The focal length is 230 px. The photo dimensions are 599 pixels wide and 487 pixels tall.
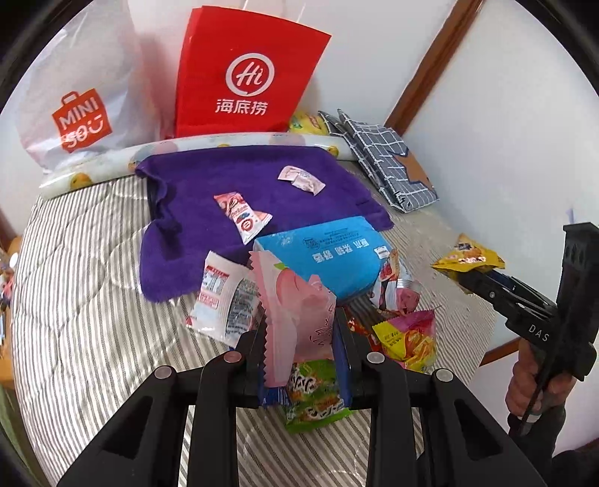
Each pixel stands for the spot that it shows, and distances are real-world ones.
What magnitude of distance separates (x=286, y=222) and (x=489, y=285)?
10.07 inches

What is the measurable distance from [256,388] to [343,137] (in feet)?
1.85

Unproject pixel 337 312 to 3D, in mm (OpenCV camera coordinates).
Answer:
(16, 28, 111)

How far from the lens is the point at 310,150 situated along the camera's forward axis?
425mm

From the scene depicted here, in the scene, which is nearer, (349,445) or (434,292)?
(349,445)

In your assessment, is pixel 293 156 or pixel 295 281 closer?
pixel 295 281

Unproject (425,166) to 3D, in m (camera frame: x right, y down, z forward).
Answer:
(0.415, -0.304, 0.666)

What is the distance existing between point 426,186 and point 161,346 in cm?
68.2

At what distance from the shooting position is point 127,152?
24.2 centimetres

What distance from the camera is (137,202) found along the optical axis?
252 millimetres

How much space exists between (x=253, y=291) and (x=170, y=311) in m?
0.09

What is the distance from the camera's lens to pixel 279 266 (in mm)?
110

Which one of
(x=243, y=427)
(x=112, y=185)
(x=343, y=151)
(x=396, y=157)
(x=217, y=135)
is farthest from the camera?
(x=396, y=157)

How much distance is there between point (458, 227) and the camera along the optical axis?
62.5 cm

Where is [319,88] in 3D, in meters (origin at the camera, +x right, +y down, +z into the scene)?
(0.040, -0.434, 0.485)

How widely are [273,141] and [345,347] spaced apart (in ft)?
1.29

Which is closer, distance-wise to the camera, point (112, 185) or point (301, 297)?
point (301, 297)

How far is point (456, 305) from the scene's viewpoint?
13.38 inches

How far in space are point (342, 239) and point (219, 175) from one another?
22.4 centimetres

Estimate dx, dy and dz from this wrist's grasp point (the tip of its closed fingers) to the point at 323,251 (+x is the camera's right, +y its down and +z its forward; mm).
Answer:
(19, -39, 91)

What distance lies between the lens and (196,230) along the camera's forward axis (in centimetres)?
25.4

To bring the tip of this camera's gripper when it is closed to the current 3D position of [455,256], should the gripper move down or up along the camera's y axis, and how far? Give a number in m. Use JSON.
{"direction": "up", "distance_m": 0.034}

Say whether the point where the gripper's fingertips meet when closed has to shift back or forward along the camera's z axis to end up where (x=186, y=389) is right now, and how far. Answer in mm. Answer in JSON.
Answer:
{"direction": "back", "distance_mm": 70}

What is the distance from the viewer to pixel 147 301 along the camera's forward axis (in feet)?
0.61

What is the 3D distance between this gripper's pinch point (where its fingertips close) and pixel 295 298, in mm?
29

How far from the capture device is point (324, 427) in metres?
0.17

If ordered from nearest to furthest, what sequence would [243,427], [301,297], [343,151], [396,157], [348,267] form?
[301,297] → [243,427] → [348,267] → [343,151] → [396,157]
